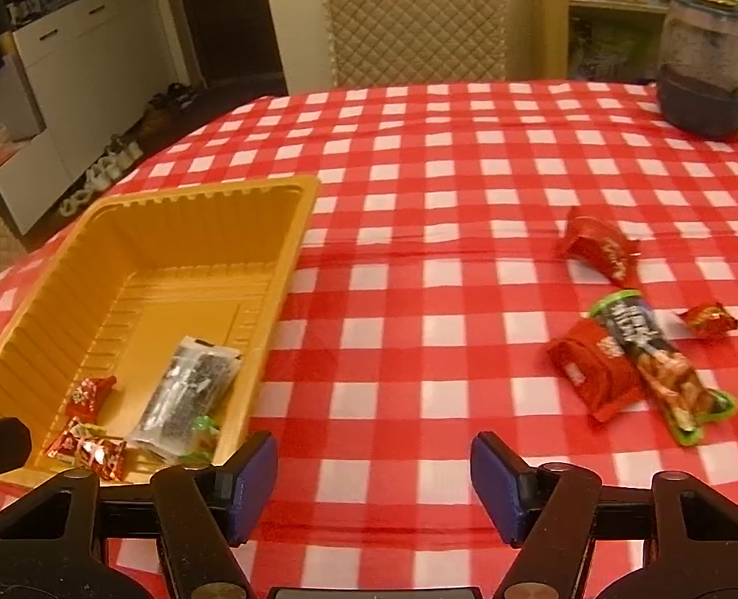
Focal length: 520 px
<question>How far do you reckon pixel (660, 461) is from pixel (1, 524)? (in millimetres) Format: JSON</question>
<answer>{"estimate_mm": 298}</answer>
<question>Can you tell if pixel (57, 147) is more than 5000 mm away from the camera? Format: JSON</question>
<answer>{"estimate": false}</answer>
<question>Which one is less deep in the scene, pixel (658, 179) or pixel (1, 524)? Format: JSON</question>
<answer>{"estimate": "pixel (1, 524)"}</answer>
<question>So how far away from us is pixel (360, 5) in this picture? (in millimetres) Format: JSON</question>
<answer>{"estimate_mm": 1107}</answer>
<question>Compute the depth of pixel (660, 461) in camera coordinates. (in millimetres) Format: JSON</question>
<answer>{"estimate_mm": 255}</answer>
